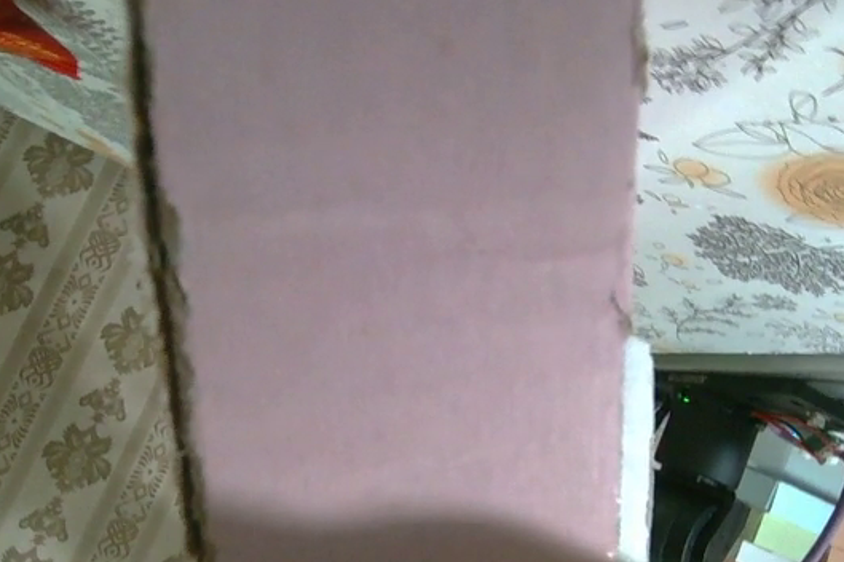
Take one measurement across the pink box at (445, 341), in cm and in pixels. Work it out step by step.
Actual size ≈ 3.6 cm
Endpoints: (179, 341), (626, 341)
Size in the image = 626 − 179 = 447 px
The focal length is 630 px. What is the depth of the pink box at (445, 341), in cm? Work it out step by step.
Distance from the camera = focal length × actual size ÷ size in the image = 630 × 3.6 ÷ 447 = 5.1 cm
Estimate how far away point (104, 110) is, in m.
0.42
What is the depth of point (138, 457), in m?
0.66
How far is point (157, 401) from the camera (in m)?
0.67
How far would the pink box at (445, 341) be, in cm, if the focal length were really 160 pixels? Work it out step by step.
Distance from the camera = focal length × actual size ÷ size in the image = 160 × 3.6 ÷ 447 = 1.3 cm
